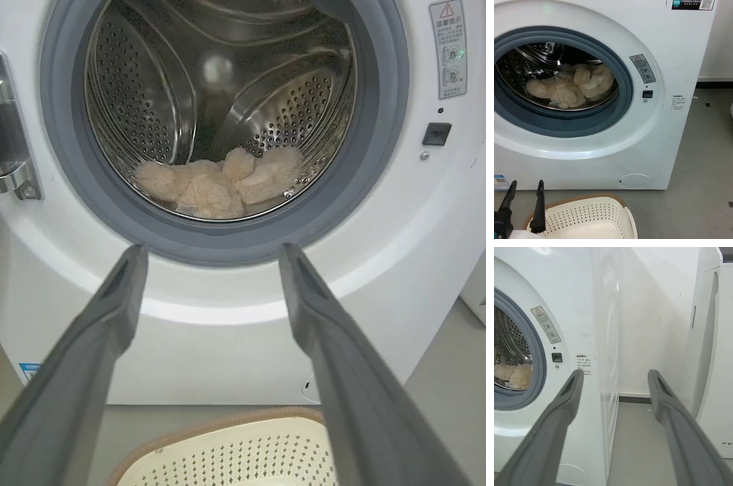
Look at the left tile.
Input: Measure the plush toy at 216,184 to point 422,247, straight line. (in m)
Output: 0.281 meters.
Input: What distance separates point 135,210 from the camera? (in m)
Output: 0.401 meters.
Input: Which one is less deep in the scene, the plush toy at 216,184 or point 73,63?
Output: Point 73,63.
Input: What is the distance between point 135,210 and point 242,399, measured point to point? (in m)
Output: 0.357 meters.
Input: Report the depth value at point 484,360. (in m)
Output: 0.706 meters.
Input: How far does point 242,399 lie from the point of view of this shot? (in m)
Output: 0.547 meters.
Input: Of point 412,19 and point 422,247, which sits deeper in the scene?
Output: Point 422,247.
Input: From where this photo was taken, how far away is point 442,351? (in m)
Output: 0.717 meters.
